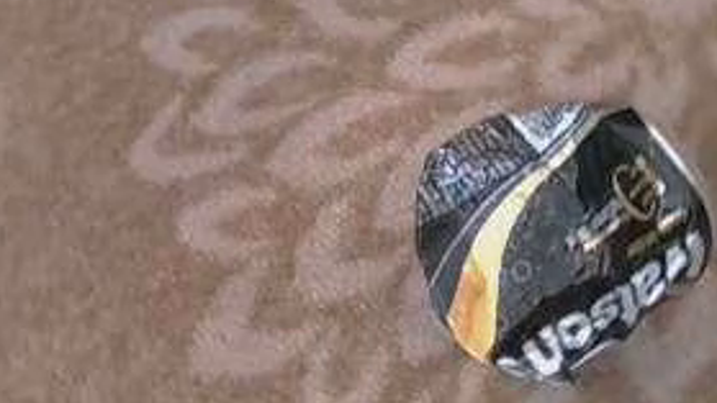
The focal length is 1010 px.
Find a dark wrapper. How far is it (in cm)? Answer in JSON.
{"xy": [564, 240], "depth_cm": 32.1}
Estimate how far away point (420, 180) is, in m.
0.354
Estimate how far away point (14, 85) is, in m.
0.489
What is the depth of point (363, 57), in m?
0.423
